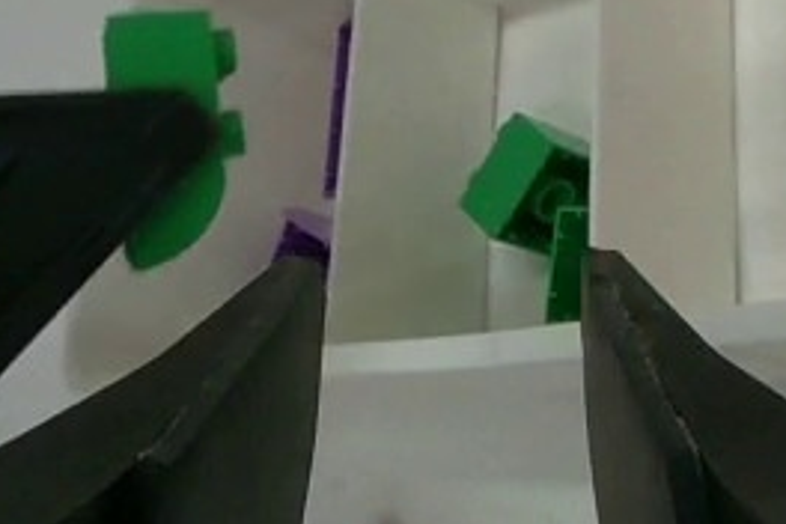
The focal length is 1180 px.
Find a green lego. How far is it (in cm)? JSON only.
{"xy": [534, 171], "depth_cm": 31.7}
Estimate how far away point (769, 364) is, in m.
0.285
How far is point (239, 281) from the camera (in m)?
0.386
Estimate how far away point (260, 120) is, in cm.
40.4
